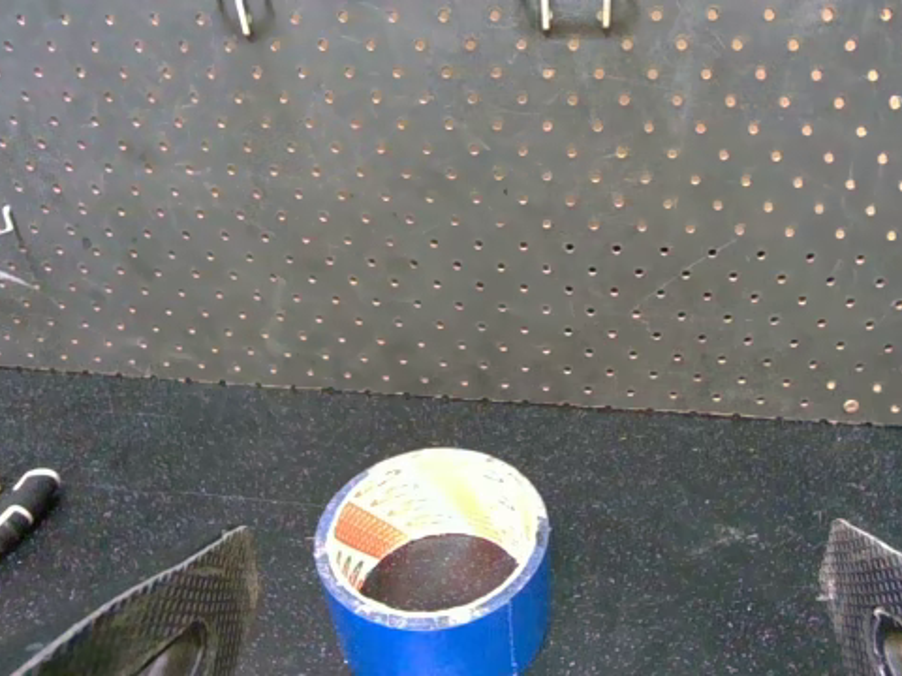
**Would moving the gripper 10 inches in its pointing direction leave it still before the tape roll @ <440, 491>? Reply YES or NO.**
NO

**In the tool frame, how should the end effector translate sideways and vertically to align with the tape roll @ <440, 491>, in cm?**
left by 4.8 centimetres, down by 12.0 centimetres

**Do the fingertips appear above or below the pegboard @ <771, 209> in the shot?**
below

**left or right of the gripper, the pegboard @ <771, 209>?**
right

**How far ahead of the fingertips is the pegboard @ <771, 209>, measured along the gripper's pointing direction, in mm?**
238 millimetres

